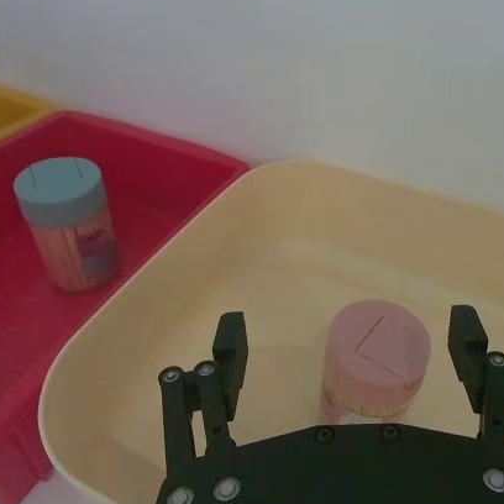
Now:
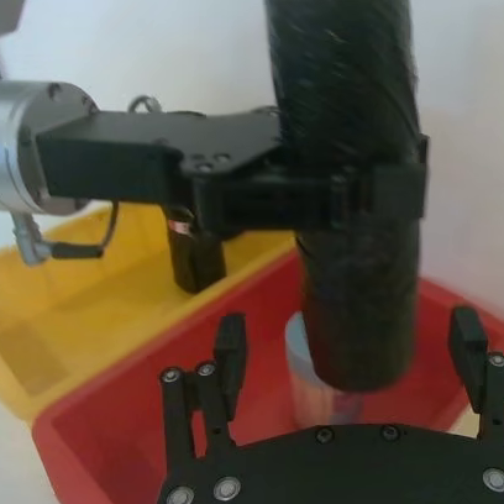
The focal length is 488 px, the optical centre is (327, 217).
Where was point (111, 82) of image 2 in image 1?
out of view
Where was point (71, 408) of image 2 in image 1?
out of view
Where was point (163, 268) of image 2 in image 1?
out of view
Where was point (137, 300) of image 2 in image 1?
out of view
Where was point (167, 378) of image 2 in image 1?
on the gripper
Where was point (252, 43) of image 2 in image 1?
out of view
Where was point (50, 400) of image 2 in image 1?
out of view
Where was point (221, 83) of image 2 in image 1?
out of view
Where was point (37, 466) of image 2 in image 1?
out of view
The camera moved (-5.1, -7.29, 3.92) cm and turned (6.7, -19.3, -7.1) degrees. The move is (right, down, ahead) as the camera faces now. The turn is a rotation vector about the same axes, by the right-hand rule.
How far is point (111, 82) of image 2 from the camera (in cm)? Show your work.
Same point in image 1: out of view, so can't triangulate
Depth ≈ 54.9 cm
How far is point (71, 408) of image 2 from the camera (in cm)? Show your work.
Same point in image 1: out of view, so can't triangulate
Depth ≈ 27.1 cm
